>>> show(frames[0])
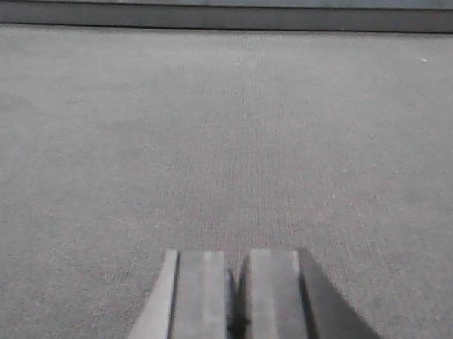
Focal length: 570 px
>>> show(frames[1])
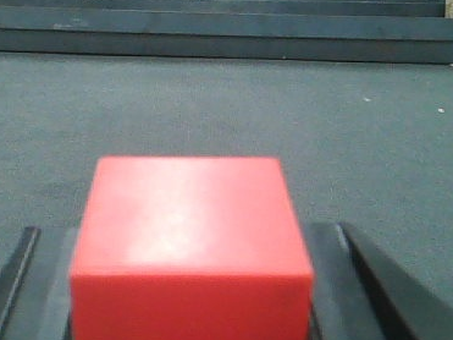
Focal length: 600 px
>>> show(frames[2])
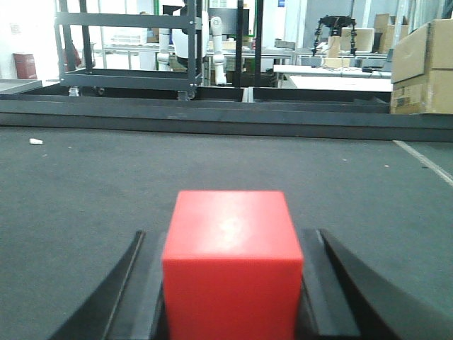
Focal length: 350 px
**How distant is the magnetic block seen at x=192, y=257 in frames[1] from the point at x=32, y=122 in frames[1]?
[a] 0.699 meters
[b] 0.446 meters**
a

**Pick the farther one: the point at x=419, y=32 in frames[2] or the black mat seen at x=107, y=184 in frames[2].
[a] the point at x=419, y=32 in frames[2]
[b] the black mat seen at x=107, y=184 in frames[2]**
a

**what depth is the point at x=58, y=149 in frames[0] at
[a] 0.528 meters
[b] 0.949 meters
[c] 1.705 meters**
a

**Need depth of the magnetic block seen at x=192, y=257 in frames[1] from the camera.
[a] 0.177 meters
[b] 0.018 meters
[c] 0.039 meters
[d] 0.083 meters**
d

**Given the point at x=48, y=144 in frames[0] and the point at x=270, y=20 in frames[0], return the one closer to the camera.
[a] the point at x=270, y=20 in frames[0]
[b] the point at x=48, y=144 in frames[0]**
b

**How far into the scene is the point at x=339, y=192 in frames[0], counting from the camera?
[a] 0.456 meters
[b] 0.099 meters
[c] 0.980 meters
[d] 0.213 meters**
a

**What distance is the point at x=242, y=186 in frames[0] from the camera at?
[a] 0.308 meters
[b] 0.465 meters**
b

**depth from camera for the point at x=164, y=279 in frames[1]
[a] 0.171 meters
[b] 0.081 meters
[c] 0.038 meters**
b

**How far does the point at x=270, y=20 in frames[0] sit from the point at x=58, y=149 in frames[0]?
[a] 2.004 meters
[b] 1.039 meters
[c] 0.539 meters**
c

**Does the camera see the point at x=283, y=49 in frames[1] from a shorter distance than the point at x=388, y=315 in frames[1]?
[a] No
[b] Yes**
a

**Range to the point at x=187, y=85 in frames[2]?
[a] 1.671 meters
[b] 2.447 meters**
a

